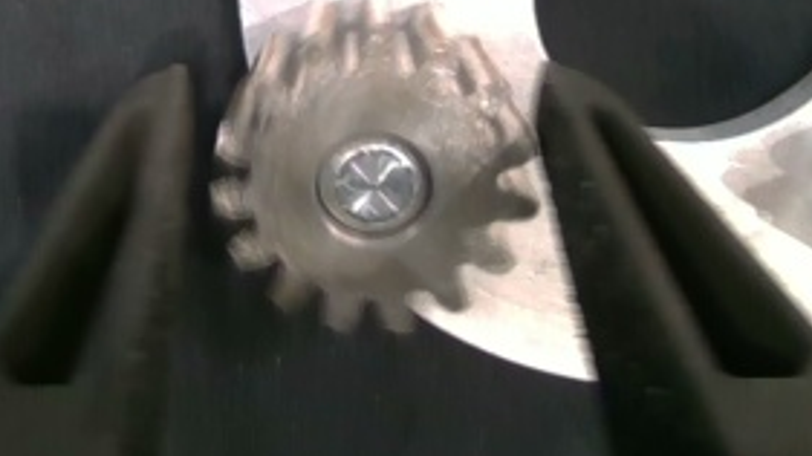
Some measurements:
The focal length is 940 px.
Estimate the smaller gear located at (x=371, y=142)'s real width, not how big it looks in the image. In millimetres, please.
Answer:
Roughly 39 mm.
